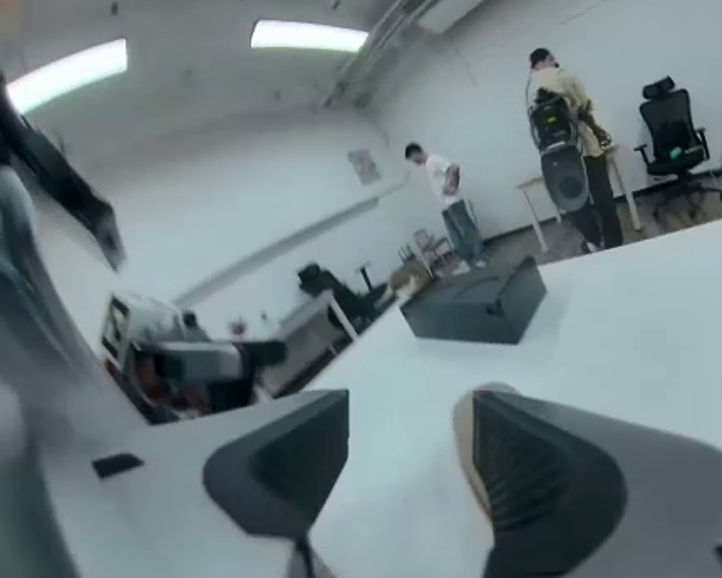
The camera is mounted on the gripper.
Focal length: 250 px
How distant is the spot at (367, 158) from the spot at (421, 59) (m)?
1.66 meters

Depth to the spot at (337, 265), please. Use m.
3.27 meters

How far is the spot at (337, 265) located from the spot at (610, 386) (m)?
3.17 meters

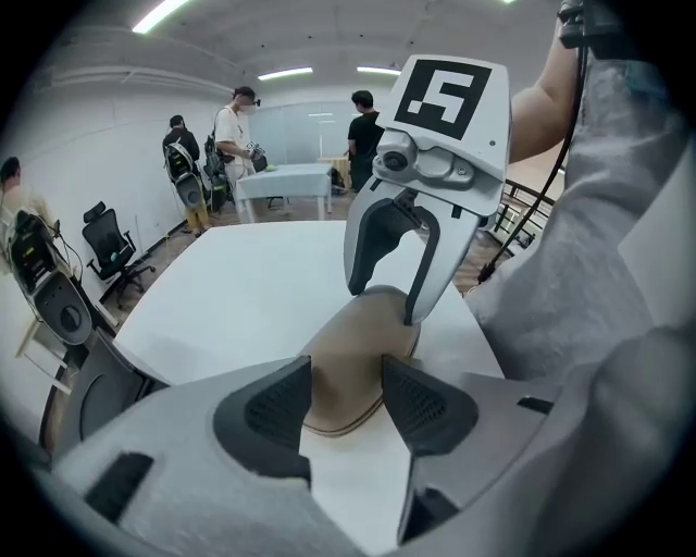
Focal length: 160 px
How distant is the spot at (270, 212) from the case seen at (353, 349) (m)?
2.98 meters

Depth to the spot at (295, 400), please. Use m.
0.07 meters

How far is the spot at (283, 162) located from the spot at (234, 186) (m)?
3.51 meters

